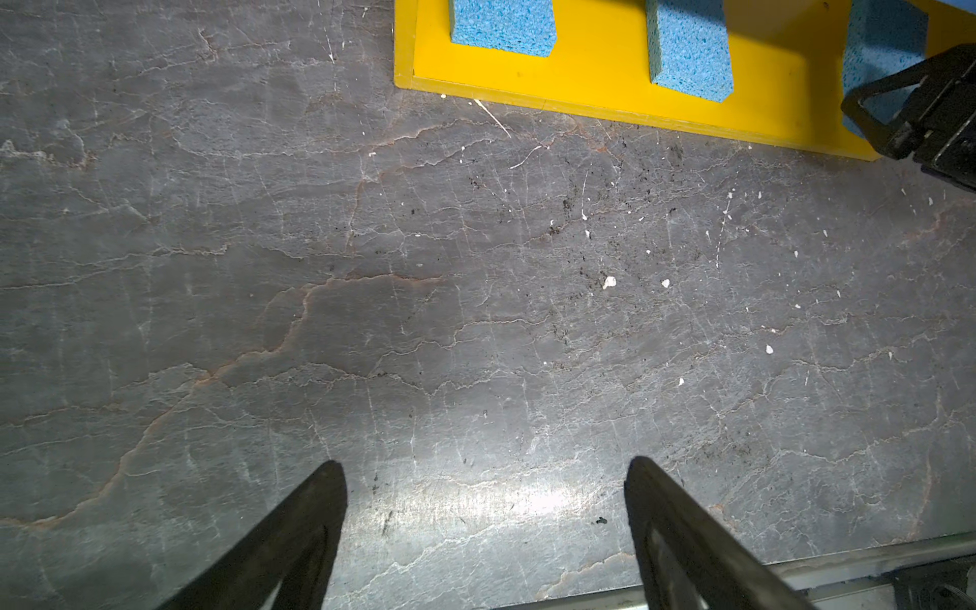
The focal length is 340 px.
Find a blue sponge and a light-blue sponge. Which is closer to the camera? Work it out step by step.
Blue sponge: pixel (493, 24), depth ≈ 23.6 cm
Light-blue sponge: pixel (889, 26), depth ≈ 28.1 cm
Comparison: 23.6 < 28.1
Closer: blue sponge
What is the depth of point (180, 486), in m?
0.17
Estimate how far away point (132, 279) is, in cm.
18.2
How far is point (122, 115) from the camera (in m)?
0.19
